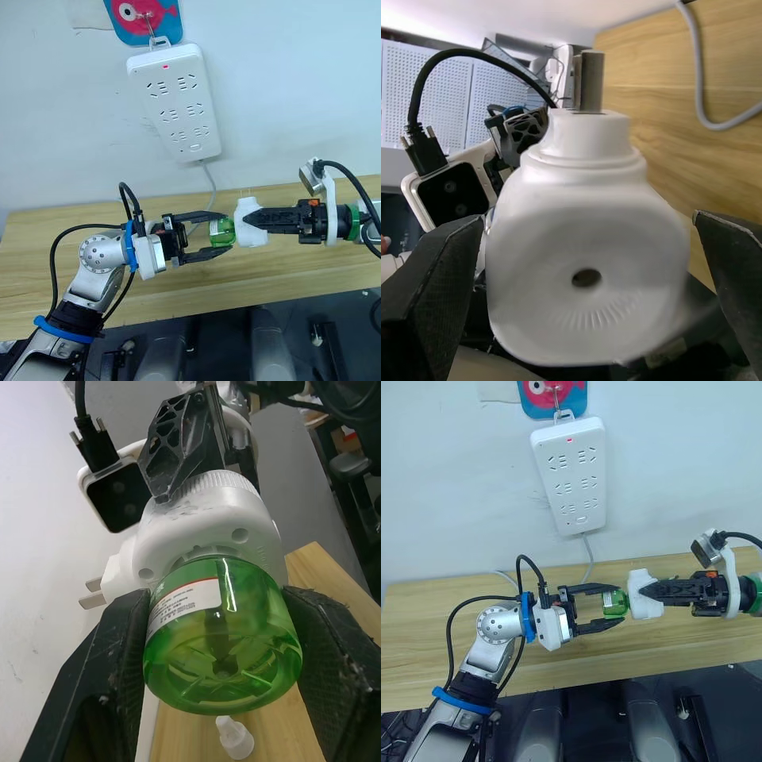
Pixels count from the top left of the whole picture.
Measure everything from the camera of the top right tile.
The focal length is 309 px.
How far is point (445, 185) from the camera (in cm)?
19.7
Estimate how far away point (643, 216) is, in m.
0.079
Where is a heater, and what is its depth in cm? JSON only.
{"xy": [582, 273], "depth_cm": 9.3}
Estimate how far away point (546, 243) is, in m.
0.083
